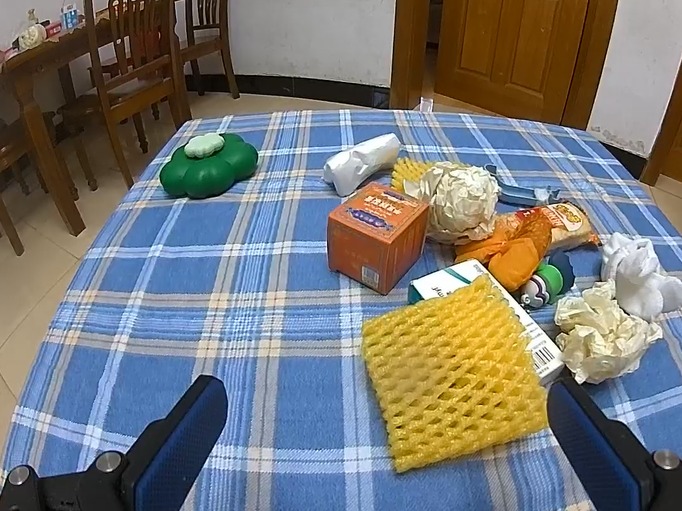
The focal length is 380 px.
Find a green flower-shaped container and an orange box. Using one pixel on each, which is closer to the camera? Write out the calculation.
Green flower-shaped container: pixel (208, 177), depth: about 29.4 cm
Orange box: pixel (378, 230), depth: about 21.5 cm
Comparison: 21.5 < 29.4
Closer to the camera: orange box
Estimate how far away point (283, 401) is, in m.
0.18
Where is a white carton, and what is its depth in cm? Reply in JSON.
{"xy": [436, 286], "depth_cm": 21.8}
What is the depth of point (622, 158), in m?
1.54
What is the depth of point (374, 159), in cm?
31.5
